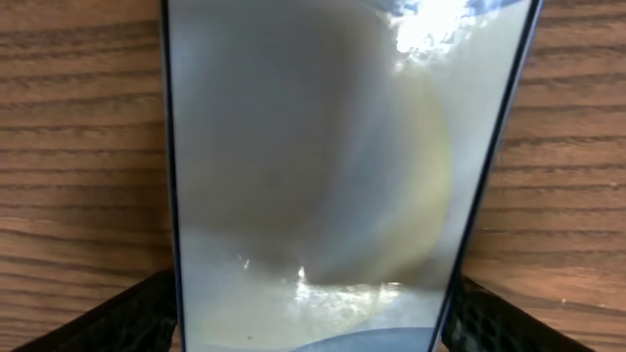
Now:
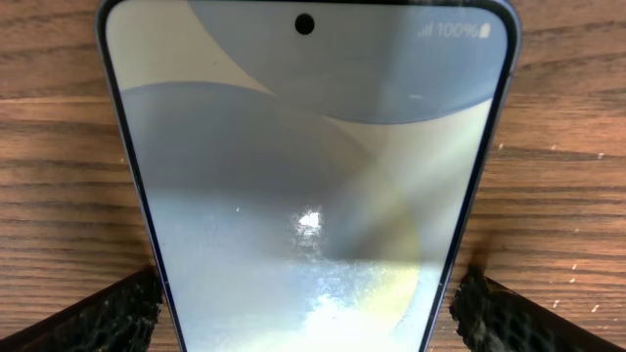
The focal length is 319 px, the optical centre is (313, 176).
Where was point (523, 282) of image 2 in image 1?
out of view
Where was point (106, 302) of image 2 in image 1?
on the gripper
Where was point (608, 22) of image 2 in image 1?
out of view
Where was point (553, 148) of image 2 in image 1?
[602, 306]
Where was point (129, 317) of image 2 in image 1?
on the gripper
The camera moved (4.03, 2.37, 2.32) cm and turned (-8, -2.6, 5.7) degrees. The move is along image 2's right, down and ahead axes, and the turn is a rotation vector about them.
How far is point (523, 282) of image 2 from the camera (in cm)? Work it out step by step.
Match in image 1: out of view, so can't triangulate
Depth ≈ 9.3 cm
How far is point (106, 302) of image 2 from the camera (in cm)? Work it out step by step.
Match in image 1: it moves with the camera, so can't triangulate
Depth ≈ 7.3 cm
